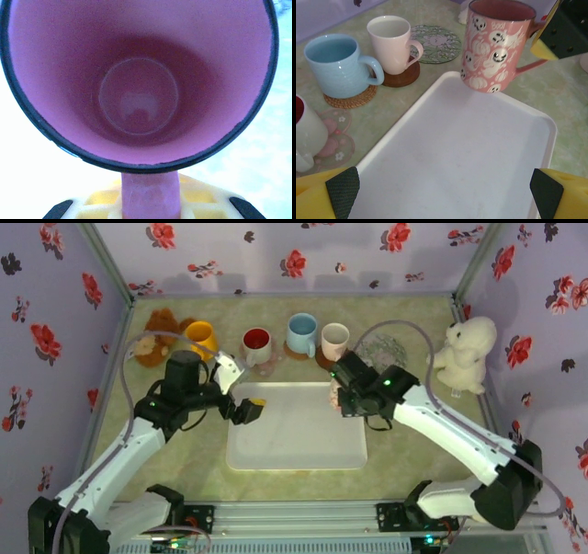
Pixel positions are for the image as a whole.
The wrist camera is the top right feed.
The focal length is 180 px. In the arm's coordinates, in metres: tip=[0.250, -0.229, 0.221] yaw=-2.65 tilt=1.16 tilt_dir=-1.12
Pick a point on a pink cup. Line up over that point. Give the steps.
Pink cup: at (495, 45)
Where the gripper would land: (432, 214)
Gap right in the picture ≈ 0.067 m
Gap up in the picture ≈ 0.170 m
Picture right, in the arm's axes = (cos(yaw), sin(yaw)) = (cos(-2.65), sin(-2.65)) = (-0.882, -0.472)
Picture up, in the arm's axes = (-sin(yaw), cos(yaw)) = (0.472, -0.882)
Move = gap right * picture right + gap up * picture up = 0.067 * (-0.882, -0.472) + 0.170 * (0.472, -0.882) = (0.021, -0.182) m
New position = tip + move = (0.250, -0.229) + (0.021, -0.182) = (0.271, -0.411) m
Length of the move = sqrt(0.021^2 + (-0.182)^2) = 0.183 m
Lined up already (within 0.02 m)? 0.183 >= 0.02, so no
